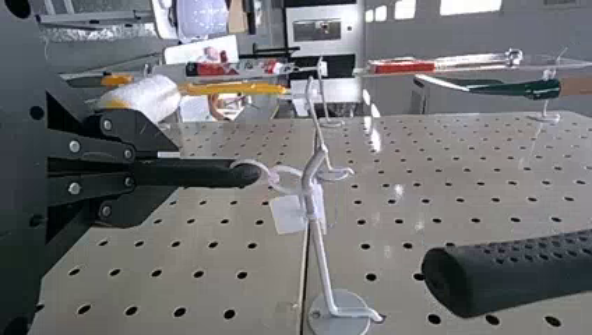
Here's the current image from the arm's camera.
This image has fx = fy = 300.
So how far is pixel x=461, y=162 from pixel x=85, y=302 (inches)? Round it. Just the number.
14
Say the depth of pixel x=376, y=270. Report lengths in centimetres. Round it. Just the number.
19
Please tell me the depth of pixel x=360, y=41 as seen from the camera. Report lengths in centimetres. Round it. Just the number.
507
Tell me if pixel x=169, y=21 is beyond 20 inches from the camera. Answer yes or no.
Yes.
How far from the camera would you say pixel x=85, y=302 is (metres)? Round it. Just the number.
0.18
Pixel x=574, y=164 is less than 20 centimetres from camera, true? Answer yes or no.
No.
